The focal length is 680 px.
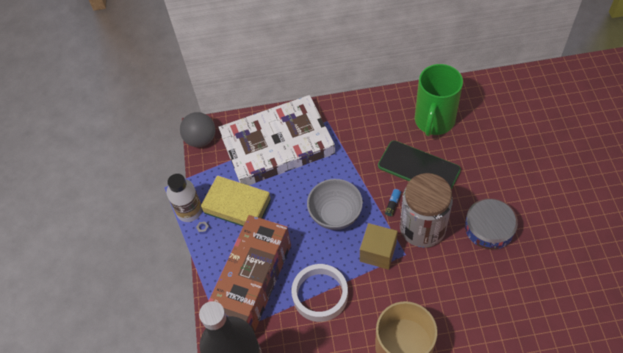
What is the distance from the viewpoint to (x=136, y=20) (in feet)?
8.261

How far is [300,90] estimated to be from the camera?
1.774m

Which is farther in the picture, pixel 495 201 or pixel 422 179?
pixel 495 201

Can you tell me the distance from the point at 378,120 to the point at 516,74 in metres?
0.297

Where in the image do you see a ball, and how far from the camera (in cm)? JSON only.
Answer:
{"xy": [197, 129], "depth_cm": 126.4}

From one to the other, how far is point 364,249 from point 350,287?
0.073 meters

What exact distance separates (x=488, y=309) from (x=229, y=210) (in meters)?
0.468

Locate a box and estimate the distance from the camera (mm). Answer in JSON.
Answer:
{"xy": [252, 269], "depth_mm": 1095}

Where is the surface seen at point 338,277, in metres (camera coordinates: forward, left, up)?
(1.133, -0.044, -0.167)

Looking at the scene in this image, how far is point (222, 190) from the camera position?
1227 mm

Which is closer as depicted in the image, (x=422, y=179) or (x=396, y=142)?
(x=422, y=179)

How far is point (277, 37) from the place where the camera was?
5.233ft

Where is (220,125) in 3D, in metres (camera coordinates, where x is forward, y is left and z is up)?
(1.340, 0.179, 0.100)

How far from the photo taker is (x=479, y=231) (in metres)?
1.148

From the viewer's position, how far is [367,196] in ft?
4.054

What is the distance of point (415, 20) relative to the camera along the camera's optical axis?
1.618m

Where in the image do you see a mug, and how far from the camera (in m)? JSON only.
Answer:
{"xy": [436, 107], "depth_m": 1.212}

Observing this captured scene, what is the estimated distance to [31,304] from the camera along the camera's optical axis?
6.408 ft

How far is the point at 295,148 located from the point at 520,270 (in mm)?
448

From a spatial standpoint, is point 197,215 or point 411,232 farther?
point 197,215
